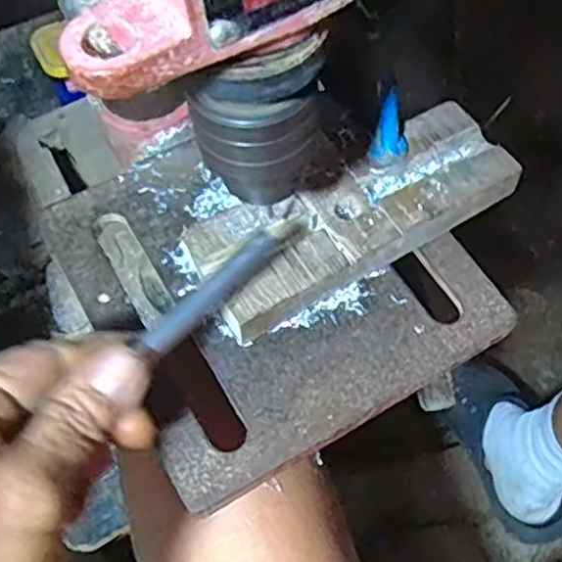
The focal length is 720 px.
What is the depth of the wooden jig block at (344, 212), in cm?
32.2
